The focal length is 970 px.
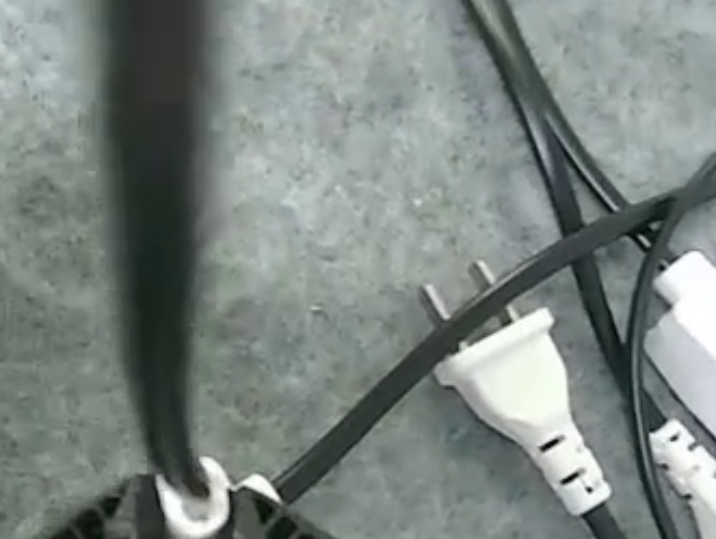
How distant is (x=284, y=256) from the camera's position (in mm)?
201

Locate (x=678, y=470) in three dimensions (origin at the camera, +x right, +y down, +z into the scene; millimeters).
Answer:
(66, 42, 207)

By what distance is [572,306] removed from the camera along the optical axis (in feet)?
0.713

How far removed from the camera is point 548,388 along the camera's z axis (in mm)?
196

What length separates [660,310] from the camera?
22.0 centimetres

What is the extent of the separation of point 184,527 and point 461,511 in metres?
0.087

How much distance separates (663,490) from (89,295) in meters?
0.125

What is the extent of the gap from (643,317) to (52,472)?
12.4 cm

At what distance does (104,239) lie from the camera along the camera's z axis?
0.623 ft

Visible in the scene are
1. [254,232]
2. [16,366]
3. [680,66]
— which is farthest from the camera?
[680,66]

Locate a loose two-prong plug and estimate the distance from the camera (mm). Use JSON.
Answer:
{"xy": [513, 379], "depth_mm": 194}

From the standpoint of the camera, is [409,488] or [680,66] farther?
[680,66]

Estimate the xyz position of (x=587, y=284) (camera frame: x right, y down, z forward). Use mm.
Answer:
(48, 3, 214)

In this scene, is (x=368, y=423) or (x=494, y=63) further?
(x=494, y=63)

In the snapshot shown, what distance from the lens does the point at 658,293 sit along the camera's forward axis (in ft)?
0.719

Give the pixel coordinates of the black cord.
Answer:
(152,150)

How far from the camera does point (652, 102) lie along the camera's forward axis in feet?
0.790

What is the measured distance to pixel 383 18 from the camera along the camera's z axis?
0.225m

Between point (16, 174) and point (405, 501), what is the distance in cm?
10.1
